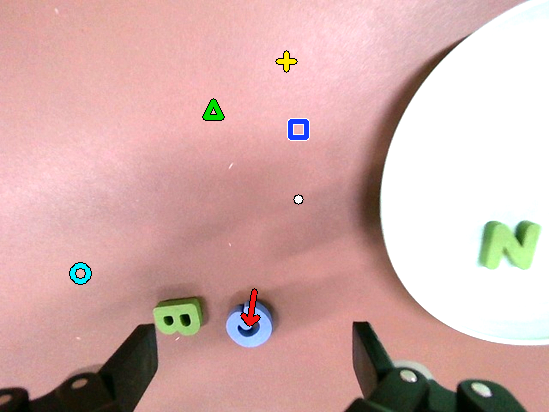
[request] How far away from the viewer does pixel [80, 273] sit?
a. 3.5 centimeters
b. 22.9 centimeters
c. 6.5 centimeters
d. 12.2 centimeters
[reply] b.
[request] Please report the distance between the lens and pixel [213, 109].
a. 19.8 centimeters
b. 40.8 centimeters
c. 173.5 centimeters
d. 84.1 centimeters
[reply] a.
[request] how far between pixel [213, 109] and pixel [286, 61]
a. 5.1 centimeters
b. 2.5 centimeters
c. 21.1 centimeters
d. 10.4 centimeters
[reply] a.
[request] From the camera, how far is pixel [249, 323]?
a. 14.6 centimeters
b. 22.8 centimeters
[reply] b.
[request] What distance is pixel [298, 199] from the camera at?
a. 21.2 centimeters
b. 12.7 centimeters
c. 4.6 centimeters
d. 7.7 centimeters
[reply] a.
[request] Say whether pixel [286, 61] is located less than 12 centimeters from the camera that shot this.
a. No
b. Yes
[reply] a.
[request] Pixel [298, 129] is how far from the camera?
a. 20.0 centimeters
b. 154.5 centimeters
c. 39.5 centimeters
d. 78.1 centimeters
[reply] a.
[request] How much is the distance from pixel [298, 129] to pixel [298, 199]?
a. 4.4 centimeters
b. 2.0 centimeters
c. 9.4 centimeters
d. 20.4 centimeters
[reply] a.
